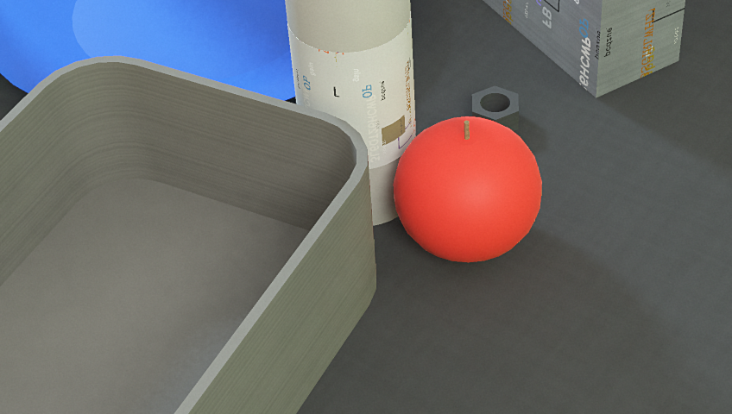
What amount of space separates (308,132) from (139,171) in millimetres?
127

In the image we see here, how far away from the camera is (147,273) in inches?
30.26

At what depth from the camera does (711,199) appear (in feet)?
2.591

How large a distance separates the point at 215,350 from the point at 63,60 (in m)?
0.250

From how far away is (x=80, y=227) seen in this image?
79.6 cm

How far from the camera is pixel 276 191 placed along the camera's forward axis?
776mm

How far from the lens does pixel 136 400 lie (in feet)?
2.324

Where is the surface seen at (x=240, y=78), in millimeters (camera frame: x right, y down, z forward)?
(-73, -75, 877)

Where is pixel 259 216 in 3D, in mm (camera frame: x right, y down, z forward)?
(-56, 5, 795)

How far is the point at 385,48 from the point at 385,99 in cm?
3.0

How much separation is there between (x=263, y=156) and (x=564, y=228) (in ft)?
0.523

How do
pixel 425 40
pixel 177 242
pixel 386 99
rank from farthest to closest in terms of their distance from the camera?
pixel 425 40, pixel 177 242, pixel 386 99

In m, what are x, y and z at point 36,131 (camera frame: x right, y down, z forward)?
(-0.165, -0.038, 0.758)

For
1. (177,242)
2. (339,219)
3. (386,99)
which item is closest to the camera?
(339,219)

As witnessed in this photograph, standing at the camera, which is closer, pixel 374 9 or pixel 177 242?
pixel 374 9

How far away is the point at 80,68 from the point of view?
0.765m

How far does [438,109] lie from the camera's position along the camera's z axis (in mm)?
855

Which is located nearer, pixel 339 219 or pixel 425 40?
pixel 339 219

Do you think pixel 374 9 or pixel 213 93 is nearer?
pixel 374 9

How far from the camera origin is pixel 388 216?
0.789 metres

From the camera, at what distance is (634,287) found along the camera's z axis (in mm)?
747

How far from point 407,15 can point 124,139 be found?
17.8 centimetres

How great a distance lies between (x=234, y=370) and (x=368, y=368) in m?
0.109
